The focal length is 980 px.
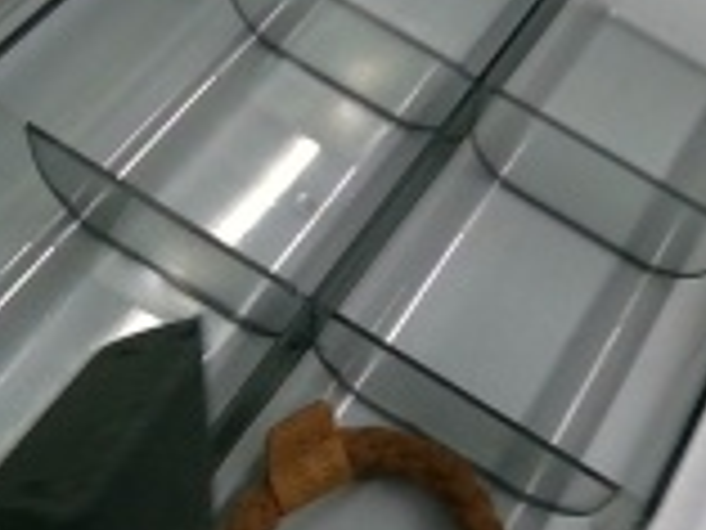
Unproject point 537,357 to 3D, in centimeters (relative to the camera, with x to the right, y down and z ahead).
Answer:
(3.7, 1.8, 19.0)

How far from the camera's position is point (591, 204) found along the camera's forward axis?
0.196 meters

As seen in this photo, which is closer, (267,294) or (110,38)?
(267,294)

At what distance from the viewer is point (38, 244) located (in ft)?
0.626

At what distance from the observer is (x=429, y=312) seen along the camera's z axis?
7.56 inches

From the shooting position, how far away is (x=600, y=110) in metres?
0.223

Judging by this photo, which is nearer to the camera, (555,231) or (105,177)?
(105,177)

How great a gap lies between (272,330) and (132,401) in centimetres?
10.0

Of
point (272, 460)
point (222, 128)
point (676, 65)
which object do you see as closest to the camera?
point (272, 460)

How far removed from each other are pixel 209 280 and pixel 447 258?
0.161 ft

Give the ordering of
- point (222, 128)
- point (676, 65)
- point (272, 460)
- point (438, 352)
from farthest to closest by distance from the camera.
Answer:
1. point (676, 65)
2. point (222, 128)
3. point (438, 352)
4. point (272, 460)

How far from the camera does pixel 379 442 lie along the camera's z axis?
0.171 metres

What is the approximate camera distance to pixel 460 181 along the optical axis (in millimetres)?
207

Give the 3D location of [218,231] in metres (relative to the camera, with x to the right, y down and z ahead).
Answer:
(-0.026, -0.006, 0.197)

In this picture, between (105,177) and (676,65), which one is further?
(676,65)

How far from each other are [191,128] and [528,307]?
79 mm

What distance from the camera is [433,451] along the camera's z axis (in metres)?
0.170

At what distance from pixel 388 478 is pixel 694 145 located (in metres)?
0.108

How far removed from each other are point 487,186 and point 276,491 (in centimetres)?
8.2

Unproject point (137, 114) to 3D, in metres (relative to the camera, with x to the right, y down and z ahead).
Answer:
(-0.044, -0.031, 0.208)

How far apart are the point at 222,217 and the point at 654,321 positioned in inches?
3.56

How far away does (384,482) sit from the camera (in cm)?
17.4

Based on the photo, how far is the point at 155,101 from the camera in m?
0.210
